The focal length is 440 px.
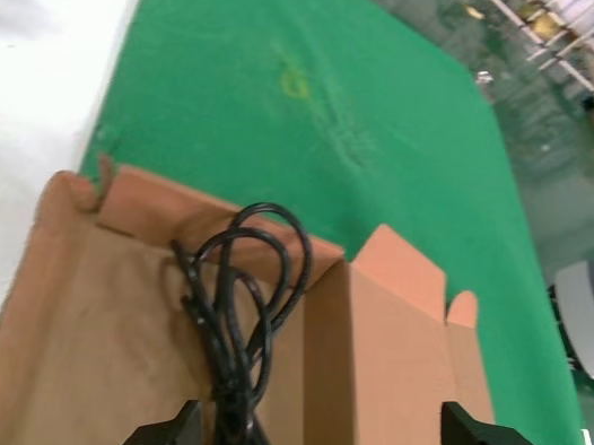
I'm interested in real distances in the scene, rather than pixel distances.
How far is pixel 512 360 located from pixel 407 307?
184 mm

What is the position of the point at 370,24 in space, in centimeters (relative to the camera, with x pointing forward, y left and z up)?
(66.9, -10.9, 29.4)

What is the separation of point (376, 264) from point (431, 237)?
6.71 inches

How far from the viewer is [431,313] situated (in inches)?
16.98

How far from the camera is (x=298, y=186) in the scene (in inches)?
16.50

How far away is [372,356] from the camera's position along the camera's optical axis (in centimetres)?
31.8

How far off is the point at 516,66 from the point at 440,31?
3.080ft

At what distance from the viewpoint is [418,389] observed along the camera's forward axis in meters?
0.357

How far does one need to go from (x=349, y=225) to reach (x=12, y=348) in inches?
11.78

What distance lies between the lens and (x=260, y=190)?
1.284 ft

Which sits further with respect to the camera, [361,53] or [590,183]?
[590,183]

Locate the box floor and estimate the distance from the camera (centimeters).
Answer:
[63,308], 25.4 centimeters

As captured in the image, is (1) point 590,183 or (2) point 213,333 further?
(1) point 590,183

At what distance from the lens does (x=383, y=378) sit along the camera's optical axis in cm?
31.9

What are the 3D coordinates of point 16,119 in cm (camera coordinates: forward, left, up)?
(30.2, 19.3, 7.1)

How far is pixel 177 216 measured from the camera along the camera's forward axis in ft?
0.953

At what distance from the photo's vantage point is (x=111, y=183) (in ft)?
0.875

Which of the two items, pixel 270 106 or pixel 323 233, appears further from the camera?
pixel 270 106
